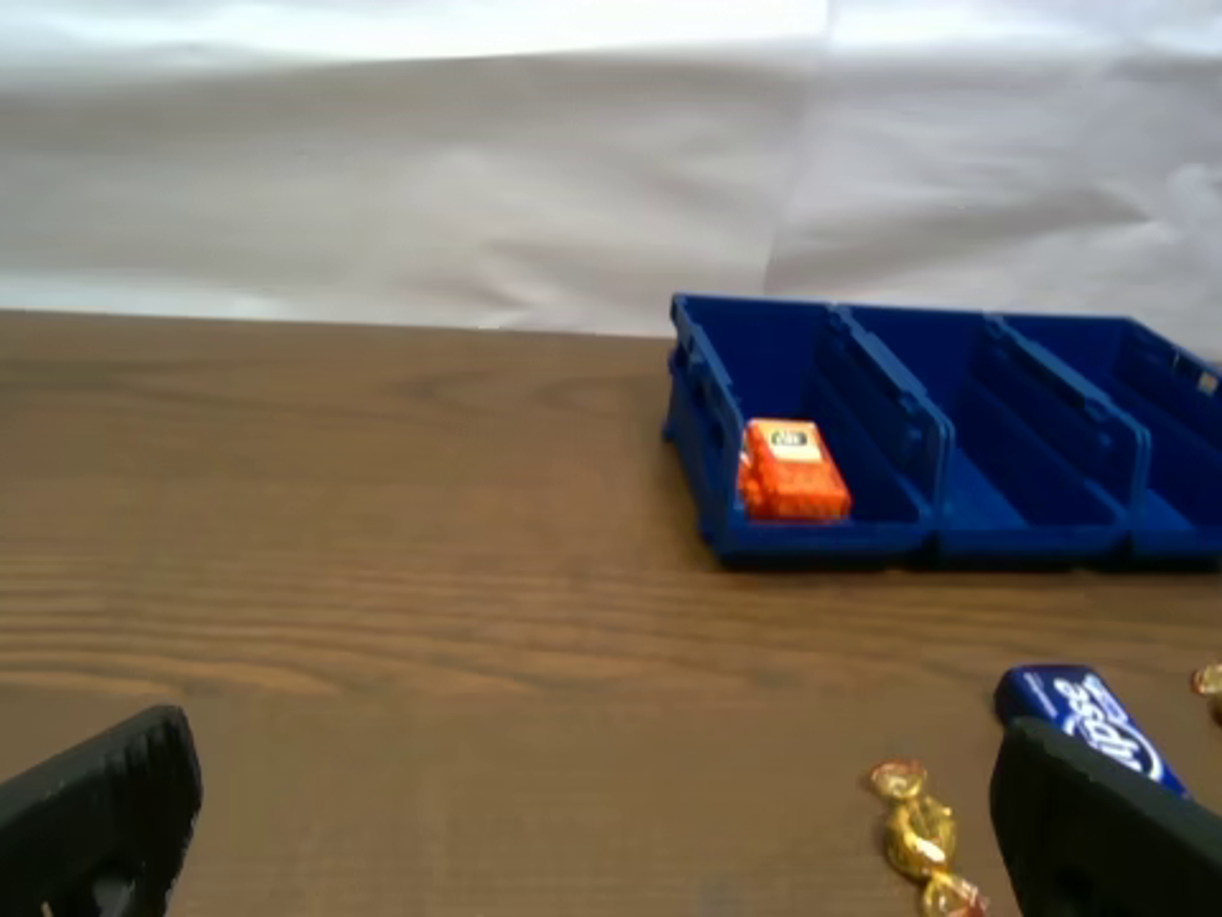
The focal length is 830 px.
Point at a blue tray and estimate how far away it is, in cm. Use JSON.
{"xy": [1034, 441], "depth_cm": 44.4}
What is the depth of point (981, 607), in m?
0.392
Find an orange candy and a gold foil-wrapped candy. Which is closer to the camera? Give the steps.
Orange candy: pixel (790, 485), depth: about 38.4 cm
Gold foil-wrapped candy: pixel (920, 824), depth: about 27.7 cm
Compare the depths: 27.7 < 38.4
Closer: gold foil-wrapped candy
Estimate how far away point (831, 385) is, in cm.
47.7
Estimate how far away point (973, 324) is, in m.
0.498
